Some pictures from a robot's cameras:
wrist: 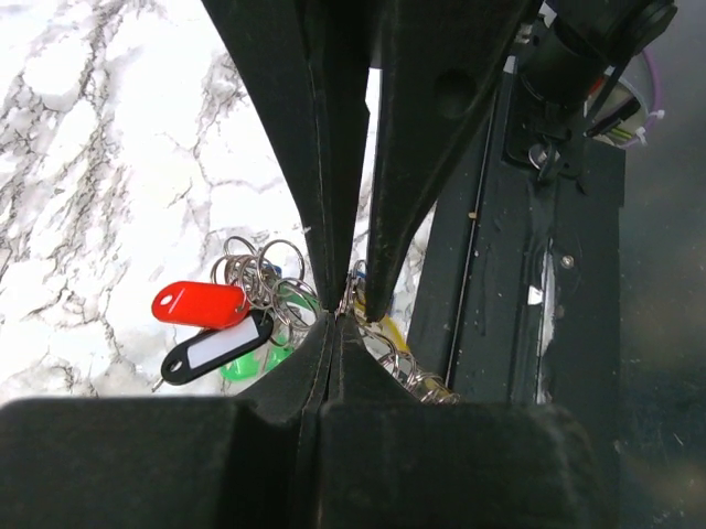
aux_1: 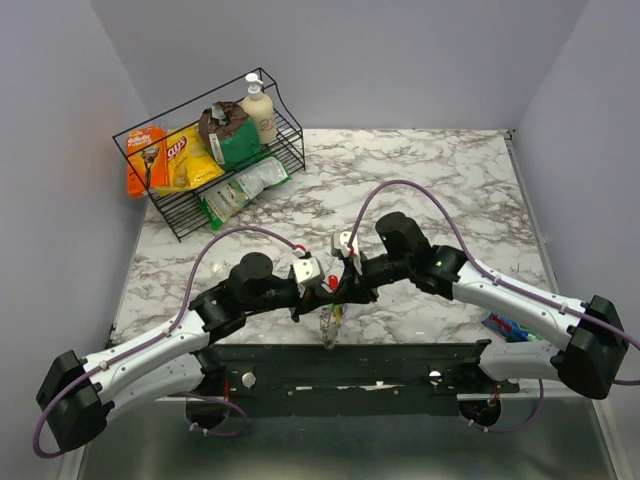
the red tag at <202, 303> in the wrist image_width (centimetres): 2
